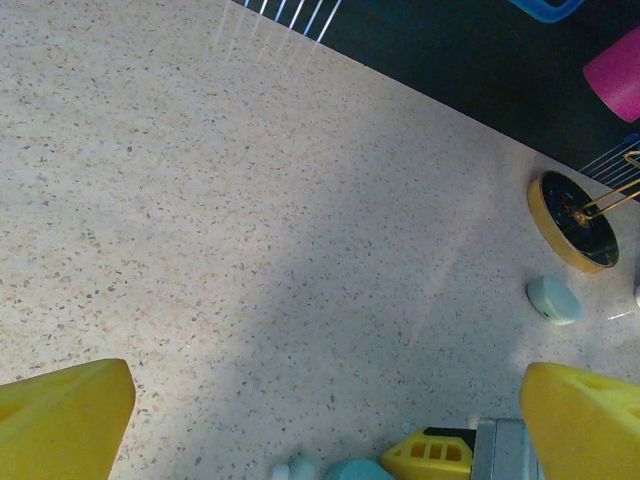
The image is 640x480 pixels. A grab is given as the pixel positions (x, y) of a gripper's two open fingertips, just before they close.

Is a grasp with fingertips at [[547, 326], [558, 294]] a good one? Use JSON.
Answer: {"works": true}

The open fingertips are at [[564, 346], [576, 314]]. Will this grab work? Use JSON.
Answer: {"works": false, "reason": "slips"}

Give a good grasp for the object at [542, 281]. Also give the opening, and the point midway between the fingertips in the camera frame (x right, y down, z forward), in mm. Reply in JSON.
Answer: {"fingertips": [[525, 276], [568, 328]], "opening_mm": 73, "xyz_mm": [253, 70, 430]}

